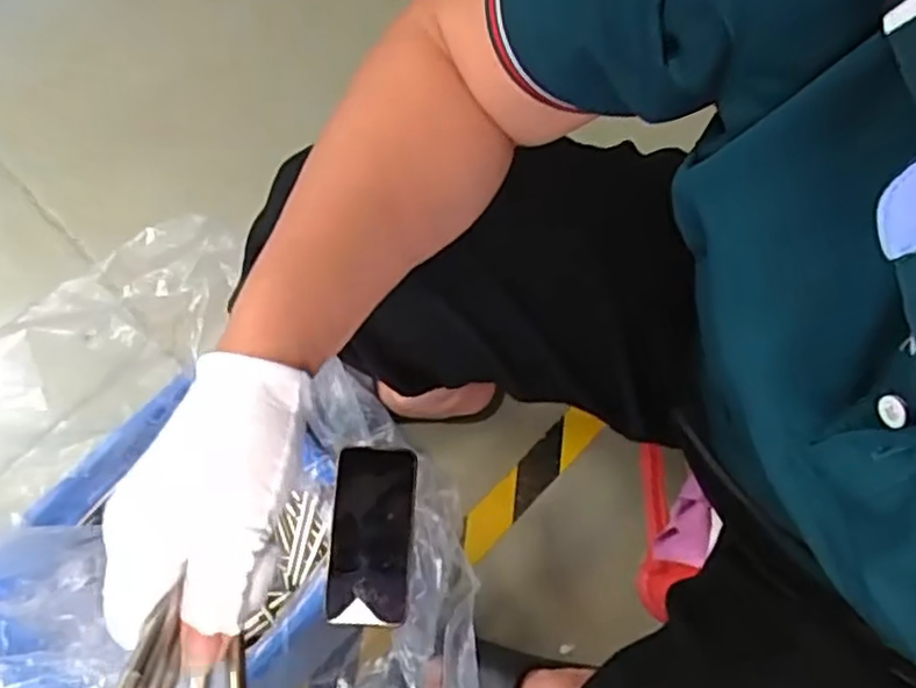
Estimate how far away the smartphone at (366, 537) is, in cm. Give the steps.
Opposite edges: (378, 449), (365, 626)
Actual size across the view ≈ 16.8 cm
Size in the image = sqrt((378 - 365)^2 + (626 - 449)^2) = 177 px
Focal length ≈ 750 px
Distance = focal length * actual size / size in the image = 750 * 16.8 / 177 = 71.2 cm
